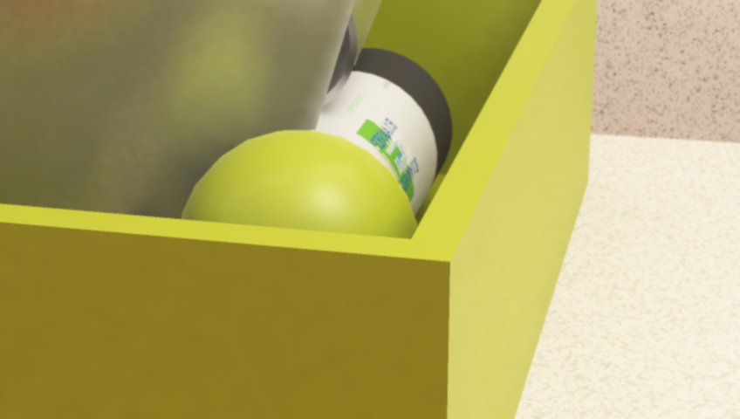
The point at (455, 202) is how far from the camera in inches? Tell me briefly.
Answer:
Maybe 19.0 in.
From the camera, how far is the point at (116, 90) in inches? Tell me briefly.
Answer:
Roughly 20.6 in from the viewpoint.
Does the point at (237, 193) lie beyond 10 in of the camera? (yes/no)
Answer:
Yes
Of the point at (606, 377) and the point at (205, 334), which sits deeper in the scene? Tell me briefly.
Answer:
the point at (606, 377)
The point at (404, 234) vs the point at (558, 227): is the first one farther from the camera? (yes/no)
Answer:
No
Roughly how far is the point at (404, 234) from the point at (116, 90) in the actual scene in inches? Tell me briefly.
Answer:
Roughly 3.9 in.
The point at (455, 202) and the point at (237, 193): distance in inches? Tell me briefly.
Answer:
Around 2.9 in.
